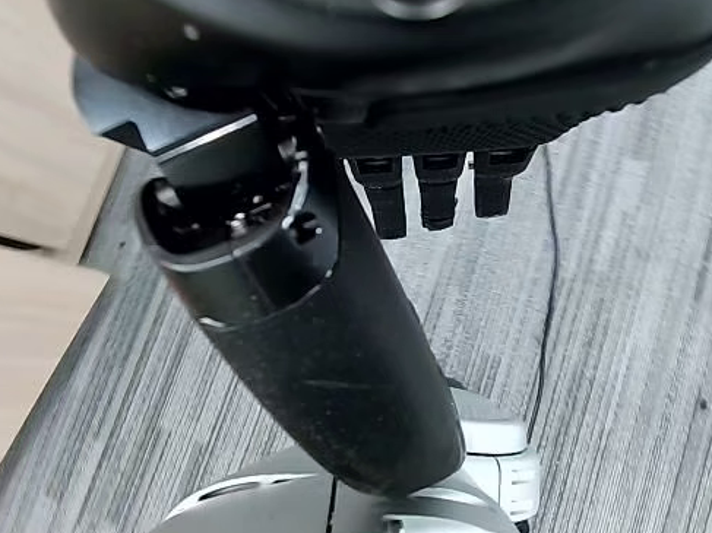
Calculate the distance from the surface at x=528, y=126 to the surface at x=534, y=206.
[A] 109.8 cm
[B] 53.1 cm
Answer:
[B]
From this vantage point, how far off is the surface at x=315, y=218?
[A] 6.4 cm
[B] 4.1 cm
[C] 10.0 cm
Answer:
[A]
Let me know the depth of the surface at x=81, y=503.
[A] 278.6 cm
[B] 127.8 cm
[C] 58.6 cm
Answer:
[C]
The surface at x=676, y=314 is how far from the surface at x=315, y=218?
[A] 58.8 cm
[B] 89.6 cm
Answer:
[A]
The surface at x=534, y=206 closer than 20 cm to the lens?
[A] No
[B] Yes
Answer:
[A]
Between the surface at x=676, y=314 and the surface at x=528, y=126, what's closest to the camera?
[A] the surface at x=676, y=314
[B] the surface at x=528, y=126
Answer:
[B]
